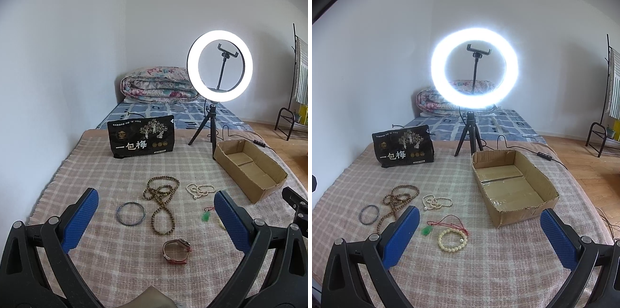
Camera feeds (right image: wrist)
farther from camera: the tripod at [474, 76] than the surface at [449, 235]? Answer: yes
As seen in the photo, which lies farther from the camera: the black snack bag at [404, 149] or the surface at [510, 107]? Answer: the surface at [510, 107]
Find the distance between the surface at [571, 138] and the camera. I need it in inches. Answer: 67.5 inches
What's the camera depth reading for the surface at [541, 122] (inches)? Answer: 66.9 inches
Measure how far the black snack bag at [404, 149] and the tripod at [474, 76] are from each other. I need it in inches. Answer: 14.0 inches
Which is farther out, the surface at [497, 260] or the surface at [529, 118]? Answer: the surface at [529, 118]
depth from camera for the surface at [525, 224]
I need it in inches. Answer: 11.5 inches
Distance of the surface at [541, 122] relative to the surface at [510, 107] (inches)? Answer: 18.8 inches
